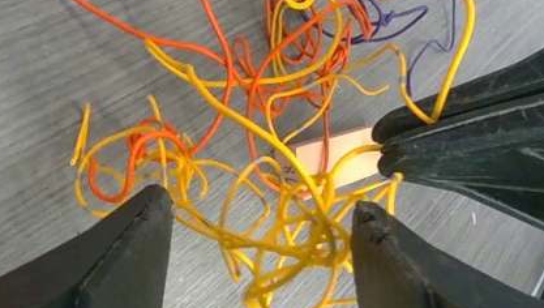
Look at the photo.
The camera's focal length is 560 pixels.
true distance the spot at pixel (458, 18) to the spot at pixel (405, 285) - 0.346 m.
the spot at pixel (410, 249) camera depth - 0.101 m.
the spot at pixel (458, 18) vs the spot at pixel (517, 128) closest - The spot at pixel (517, 128).
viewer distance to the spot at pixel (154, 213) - 0.130 m.
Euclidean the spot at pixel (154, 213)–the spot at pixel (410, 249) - 0.059 m.
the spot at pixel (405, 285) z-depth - 0.091 m.
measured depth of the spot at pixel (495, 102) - 0.149 m.
